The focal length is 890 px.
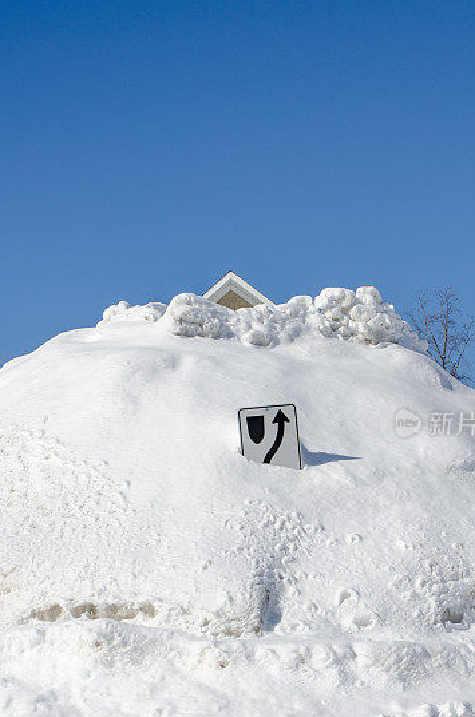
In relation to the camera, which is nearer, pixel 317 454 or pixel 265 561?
pixel 265 561

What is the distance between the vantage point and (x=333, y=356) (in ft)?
36.6

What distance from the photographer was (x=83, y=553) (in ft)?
25.0

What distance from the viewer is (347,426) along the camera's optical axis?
9518 mm

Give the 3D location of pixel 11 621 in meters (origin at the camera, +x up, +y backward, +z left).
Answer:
(-2.18, -7.29, 1.88)

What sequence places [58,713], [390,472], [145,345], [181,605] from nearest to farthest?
[58,713]
[181,605]
[390,472]
[145,345]

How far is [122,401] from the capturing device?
949cm

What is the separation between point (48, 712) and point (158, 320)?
663cm

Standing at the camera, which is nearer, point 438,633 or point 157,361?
point 438,633

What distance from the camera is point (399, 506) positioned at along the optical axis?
8389 mm

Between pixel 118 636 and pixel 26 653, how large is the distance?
0.73 metres

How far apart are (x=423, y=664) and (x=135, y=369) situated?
4677 millimetres

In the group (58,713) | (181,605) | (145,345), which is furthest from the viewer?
(145,345)

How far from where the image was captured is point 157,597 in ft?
23.5

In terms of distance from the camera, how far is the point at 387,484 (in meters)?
8.62

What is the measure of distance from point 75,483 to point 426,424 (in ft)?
12.9

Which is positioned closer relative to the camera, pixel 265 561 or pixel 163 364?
pixel 265 561

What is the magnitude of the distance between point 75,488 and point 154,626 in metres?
1.89

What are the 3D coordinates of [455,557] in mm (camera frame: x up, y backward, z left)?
(-1804, -7970, -1981)

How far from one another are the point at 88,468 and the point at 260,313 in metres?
3.89

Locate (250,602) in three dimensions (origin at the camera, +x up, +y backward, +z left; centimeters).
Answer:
(-198, -713, -11)

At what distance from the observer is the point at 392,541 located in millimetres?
7966

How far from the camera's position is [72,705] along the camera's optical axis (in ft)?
20.2
